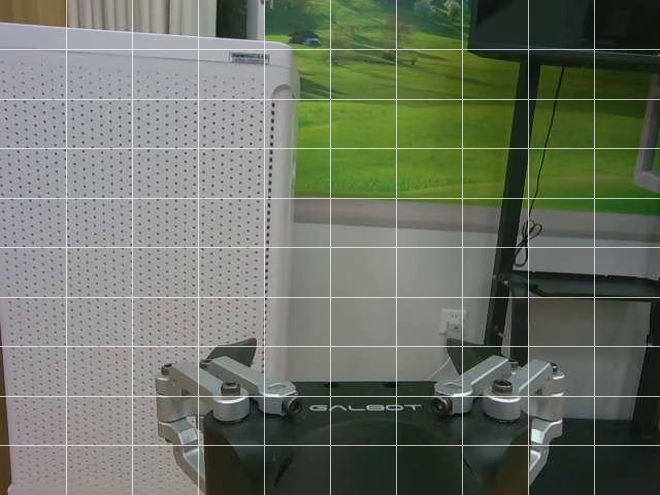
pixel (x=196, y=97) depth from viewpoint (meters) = 0.720
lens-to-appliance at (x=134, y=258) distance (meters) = 0.771
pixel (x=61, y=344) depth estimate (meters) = 0.799
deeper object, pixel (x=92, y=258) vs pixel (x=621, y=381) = pixel (x=621, y=381)
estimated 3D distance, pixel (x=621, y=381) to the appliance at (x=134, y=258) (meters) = 1.556
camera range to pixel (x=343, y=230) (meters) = 1.292
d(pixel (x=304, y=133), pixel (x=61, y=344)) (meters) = 0.833
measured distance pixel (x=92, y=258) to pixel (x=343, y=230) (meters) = 0.725
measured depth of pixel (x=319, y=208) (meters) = 1.280
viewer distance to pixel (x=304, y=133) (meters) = 1.231
